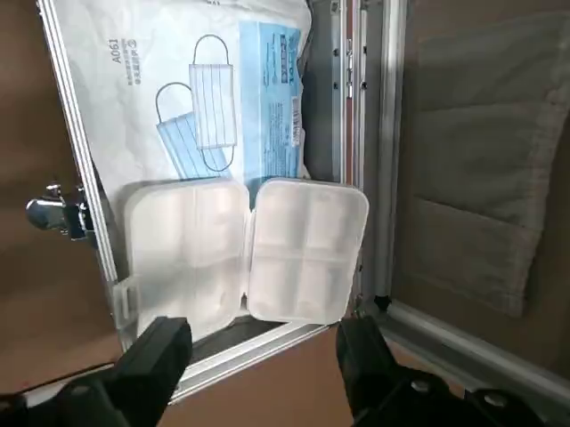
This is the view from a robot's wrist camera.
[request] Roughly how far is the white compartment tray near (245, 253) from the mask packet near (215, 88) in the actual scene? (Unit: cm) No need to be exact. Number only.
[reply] 11
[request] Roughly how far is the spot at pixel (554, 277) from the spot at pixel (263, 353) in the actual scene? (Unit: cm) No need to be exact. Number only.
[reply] 18
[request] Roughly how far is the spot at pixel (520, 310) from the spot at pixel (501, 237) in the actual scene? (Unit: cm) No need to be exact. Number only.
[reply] 5
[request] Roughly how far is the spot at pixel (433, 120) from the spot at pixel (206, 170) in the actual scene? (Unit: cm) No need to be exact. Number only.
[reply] 15
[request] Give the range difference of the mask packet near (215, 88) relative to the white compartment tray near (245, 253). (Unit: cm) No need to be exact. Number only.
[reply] -4
